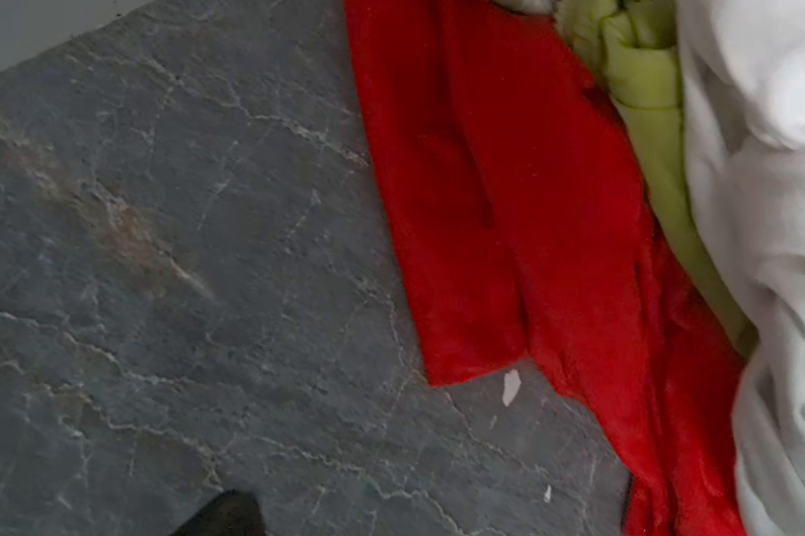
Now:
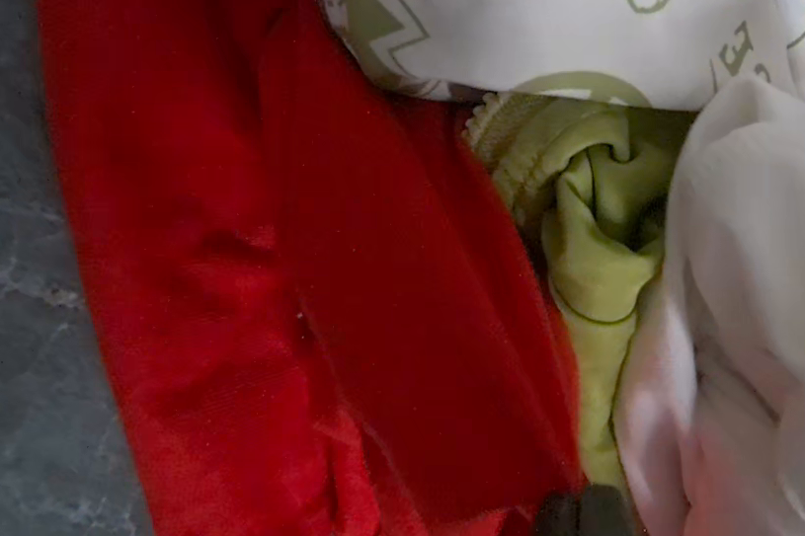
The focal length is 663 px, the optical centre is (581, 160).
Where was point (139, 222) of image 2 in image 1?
[387, 101]
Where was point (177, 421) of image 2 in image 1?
[413, 226]
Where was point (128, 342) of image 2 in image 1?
[384, 174]
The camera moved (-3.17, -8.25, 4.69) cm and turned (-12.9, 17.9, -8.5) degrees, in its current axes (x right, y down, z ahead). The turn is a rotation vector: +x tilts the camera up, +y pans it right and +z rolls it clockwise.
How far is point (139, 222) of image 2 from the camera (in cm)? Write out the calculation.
Same point in image 1: (387, 101)
Lens distortion: small
With the camera's turn undone = (387, 101) rotated by (12.9, -17.9, 8.5) degrees = (137, -132)
Parallax in y = -132 - 222 = -354 px
Pixels from centre = -132 - 160 = -292 px
Depth = (focal length × move down - pixels from centre × move ahead) / parallax = (663 × (-8.25) - (-292) × 4.69) / (-354) = (-5469.75 - (-1369.48)) / (-354) = -4100.27 / (-354) = 11.6 cm
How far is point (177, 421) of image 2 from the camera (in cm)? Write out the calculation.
Same point in image 1: (413, 226)
Lens distortion: small, but non-square pixels can throw off triangulation
Depth by eye ≈ 12.6 cm
